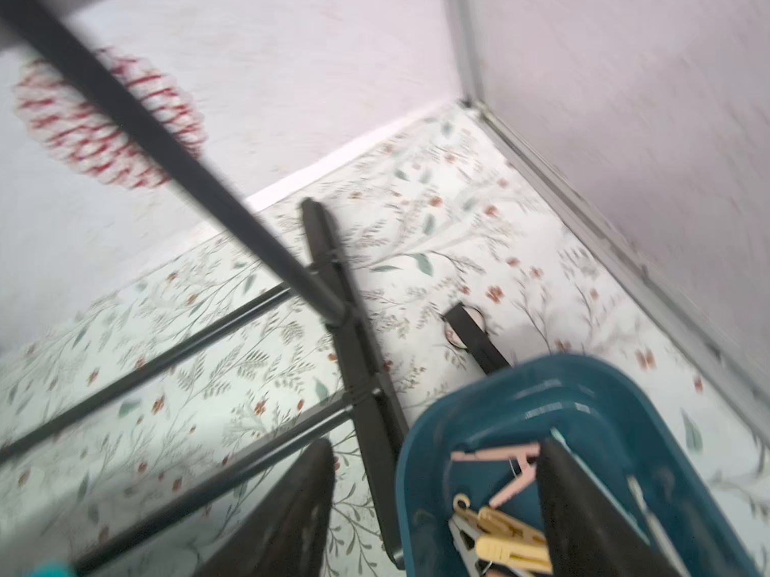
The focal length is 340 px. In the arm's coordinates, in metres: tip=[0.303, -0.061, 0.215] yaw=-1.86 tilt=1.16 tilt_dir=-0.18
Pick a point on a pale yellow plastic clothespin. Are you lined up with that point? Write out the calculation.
Pale yellow plastic clothespin: at (518, 554)
Where the gripper would land if lowered vertically: (503, 522)
Error right in the image ≈ 0.009 m
Error up in the image ≈ -0.016 m
Image right, in the arm's axes = (cos(yaw), sin(yaw)) = (cos(-1.86), sin(-1.86)) = (-0.285, -0.958)
Image up, in the arm's axes = (-sin(yaw), cos(yaw)) = (0.958, -0.285)
Move = error right * image right + error up * image up = 0.009 * (-0.285, -0.958) + (-0.016) * (0.958, -0.285) = (-0.018, -0.004) m
New position = tip + move = (0.303, -0.061) + (-0.018, -0.004) = (0.285, -0.065) m
Length of the move = sqrt((-0.018)^2 + (-0.004)^2) = 0.018 m
Lined up (within 0.02 m)? 0.018 < 0.02, so yes
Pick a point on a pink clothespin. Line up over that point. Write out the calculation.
Pink clothespin: at (518, 453)
Where the gripper would land if lowered vertically: (503, 522)
Error right in the image ≈ 0.017 m
Error up in the image ≈ 0.038 m
Image right, in the arm's axes = (cos(yaw), sin(yaw)) = (cos(-1.86), sin(-1.86)) = (-0.285, -0.958)
Image up, in the arm's axes = (-sin(yaw), cos(yaw)) = (0.958, -0.285)
Move = error right * image right + error up * image up = 0.017 * (-0.285, -0.958) + 0.038 * (0.958, -0.285) = (0.032, -0.027) m
New position = tip + move = (0.303, -0.061) + (0.032, -0.027) = (0.335, -0.088) m
Length of the move = sqrt(0.032^2 + (-0.027)^2) = 0.042 m
Lined up already (within 0.02 m)? 0.042 >= 0.02, so no
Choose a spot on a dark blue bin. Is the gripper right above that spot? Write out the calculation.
Dark blue bin: at (573, 394)
Where the gripper would land if lowered vertically: (503, 522)
Error right in the image ≈ 0.063 m
Error up in the image ≈ 0.075 m
Image right, in the arm's axes = (cos(yaw), sin(yaw)) = (cos(-1.86), sin(-1.86)) = (-0.285, -0.958)
Image up, in the arm's axes = (-sin(yaw), cos(yaw)) = (0.958, -0.285)
Move = error right * image right + error up * image up = 0.063 * (-0.285, -0.958) + 0.075 * (0.958, -0.285) = (0.054, -0.082) m
New position = tip + move = (0.303, -0.061) + (0.054, -0.082) = (0.357, -0.143) m
Length of the move = sqrt(0.054^2 + (-0.082)^2) = 0.098 m
Lined up (within 0.02 m)? 0.098 >= 0.02, so no
